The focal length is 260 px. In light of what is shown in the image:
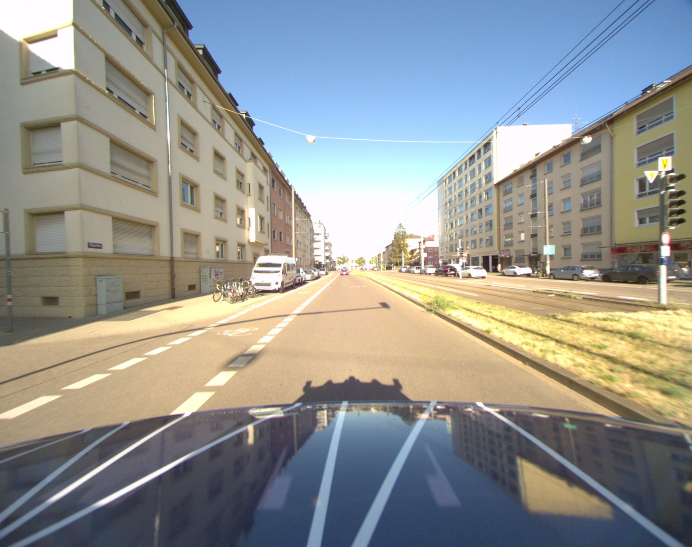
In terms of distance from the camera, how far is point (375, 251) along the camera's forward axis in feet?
249

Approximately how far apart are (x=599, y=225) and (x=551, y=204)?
737 cm

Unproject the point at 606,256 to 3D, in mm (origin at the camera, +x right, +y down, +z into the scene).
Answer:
(26151, -1742, 26303)

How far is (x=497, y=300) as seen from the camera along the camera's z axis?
1174cm

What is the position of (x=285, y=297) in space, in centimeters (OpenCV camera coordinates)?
(-360, 139, 1552)

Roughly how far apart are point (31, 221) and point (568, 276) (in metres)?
36.3

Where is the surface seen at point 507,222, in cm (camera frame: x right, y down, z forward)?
(2624, -819, 4230)

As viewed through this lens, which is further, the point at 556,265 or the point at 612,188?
the point at 556,265

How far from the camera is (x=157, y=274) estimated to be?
12.4m

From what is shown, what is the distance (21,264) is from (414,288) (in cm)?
1834

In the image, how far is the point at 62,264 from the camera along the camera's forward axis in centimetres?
896

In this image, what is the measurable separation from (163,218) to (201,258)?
372cm

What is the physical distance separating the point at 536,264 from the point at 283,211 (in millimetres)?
36677

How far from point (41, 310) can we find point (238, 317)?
6.98m

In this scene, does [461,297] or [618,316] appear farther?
[461,297]

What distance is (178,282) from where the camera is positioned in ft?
45.8

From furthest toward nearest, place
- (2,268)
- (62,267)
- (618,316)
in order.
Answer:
(2,268), (62,267), (618,316)

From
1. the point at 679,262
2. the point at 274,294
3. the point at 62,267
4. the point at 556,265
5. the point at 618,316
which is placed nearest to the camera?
the point at 618,316

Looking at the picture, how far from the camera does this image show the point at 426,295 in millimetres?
14005

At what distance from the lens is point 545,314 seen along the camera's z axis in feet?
27.0

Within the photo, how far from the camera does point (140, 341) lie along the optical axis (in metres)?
6.60

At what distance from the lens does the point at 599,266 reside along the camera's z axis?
1063 inches
